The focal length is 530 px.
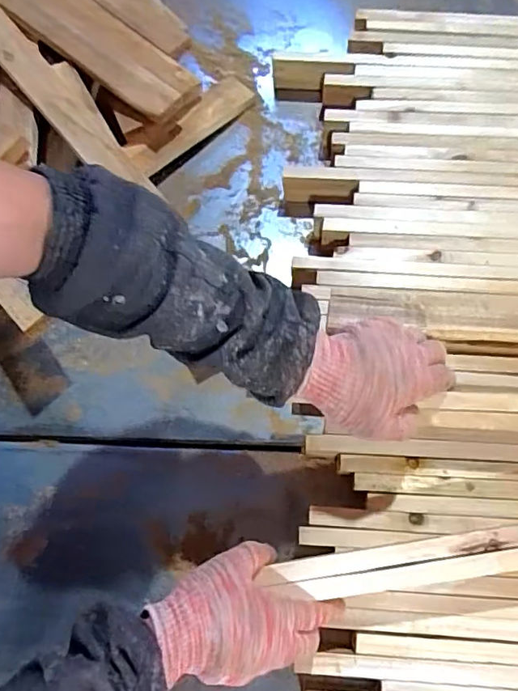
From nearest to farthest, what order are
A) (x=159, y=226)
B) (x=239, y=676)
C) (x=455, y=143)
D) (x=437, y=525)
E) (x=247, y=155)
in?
(x=159, y=226) < (x=239, y=676) < (x=437, y=525) < (x=455, y=143) < (x=247, y=155)

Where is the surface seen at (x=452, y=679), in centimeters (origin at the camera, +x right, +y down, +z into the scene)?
(18.0, 30.9, 46.8)

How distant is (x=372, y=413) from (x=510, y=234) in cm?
32.0

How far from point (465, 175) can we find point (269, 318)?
38.6 cm

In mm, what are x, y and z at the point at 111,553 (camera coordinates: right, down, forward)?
(-163, 233, 590)

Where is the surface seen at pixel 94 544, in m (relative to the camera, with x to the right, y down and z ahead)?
(-0.183, 0.224, 0.596)

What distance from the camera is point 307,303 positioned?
44.9 centimetres

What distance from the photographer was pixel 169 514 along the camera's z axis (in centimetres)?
60.1

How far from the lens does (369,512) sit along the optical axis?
53.0cm

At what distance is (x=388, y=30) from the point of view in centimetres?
75.4

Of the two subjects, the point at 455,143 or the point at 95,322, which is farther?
the point at 455,143

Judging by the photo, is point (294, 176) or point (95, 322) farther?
point (294, 176)

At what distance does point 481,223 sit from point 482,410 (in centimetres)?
25.3

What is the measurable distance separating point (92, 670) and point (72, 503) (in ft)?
0.89

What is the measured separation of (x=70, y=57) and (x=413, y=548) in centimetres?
75.8

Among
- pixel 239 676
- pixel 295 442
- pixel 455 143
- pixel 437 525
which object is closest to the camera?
pixel 239 676

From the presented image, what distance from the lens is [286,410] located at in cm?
61.6

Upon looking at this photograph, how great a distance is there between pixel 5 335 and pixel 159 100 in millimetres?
360

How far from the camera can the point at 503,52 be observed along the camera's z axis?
0.72m

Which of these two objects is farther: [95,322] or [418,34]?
[418,34]

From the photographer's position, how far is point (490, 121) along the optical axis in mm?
688

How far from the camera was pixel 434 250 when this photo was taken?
0.63 meters

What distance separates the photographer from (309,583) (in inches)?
18.53
